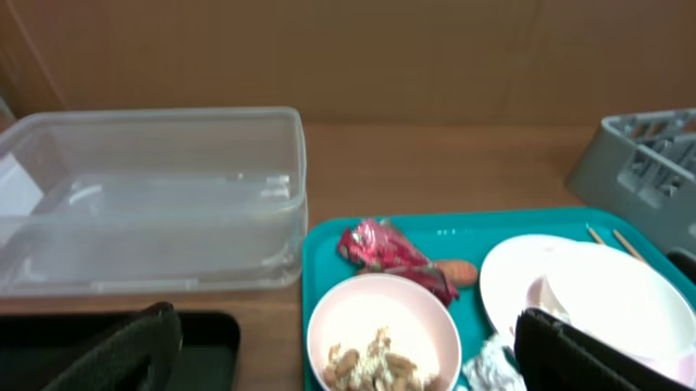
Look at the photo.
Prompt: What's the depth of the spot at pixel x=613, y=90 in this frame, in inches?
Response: About 25.0 in.

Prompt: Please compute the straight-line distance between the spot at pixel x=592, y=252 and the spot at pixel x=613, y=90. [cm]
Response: Around 44.1 cm.

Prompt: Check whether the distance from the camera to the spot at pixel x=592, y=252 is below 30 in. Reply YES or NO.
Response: YES

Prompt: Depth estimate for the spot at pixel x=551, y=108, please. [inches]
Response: It's roughly 25.6 in from the lens.

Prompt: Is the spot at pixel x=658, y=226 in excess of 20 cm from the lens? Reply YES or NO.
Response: YES

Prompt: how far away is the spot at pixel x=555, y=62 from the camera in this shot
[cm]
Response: 59.4 cm, roughly.

